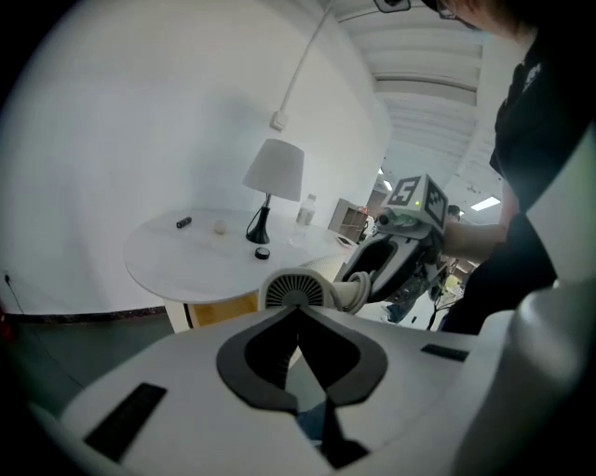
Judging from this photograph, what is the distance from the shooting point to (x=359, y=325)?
0.216 feet

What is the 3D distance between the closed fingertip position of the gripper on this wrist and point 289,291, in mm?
20

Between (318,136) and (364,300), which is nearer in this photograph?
(364,300)

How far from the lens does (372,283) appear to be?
0.510 feet

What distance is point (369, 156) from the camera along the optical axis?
162.1 centimetres

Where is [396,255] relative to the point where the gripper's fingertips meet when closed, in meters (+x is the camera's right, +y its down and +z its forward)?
(0.119, -0.030, 0.050)

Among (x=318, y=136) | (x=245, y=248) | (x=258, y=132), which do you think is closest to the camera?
(x=245, y=248)

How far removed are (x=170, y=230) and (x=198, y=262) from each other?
0.218 metres

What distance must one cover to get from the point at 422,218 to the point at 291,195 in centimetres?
36.5

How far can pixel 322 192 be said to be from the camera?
1.290 metres

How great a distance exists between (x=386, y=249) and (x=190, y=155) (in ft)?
2.691

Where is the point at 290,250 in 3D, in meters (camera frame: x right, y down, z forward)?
(-0.035, 0.055, 0.564)

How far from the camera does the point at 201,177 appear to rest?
1.925 ft

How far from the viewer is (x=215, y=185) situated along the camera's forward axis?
2.156ft

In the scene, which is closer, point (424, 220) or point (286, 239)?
point (424, 220)

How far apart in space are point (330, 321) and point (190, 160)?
802 mm

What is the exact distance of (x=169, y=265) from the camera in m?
0.266

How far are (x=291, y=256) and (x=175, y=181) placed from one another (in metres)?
0.648

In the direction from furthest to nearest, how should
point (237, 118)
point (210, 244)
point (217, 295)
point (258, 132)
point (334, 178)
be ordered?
1. point (334, 178)
2. point (258, 132)
3. point (237, 118)
4. point (210, 244)
5. point (217, 295)

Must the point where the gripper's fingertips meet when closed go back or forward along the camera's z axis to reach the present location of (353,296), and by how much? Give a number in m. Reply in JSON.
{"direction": "forward", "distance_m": 0.043}

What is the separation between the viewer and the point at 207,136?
1.671 ft

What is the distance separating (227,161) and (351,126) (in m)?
1.243

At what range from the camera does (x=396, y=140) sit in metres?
2.222

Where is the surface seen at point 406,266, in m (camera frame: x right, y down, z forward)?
(0.131, 0.036, 0.144)

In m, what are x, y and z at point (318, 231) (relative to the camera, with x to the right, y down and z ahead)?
(0.147, -0.045, 1.002)

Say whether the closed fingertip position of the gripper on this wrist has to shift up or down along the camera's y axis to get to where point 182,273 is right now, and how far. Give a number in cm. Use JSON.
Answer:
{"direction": "down", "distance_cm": 3.2}
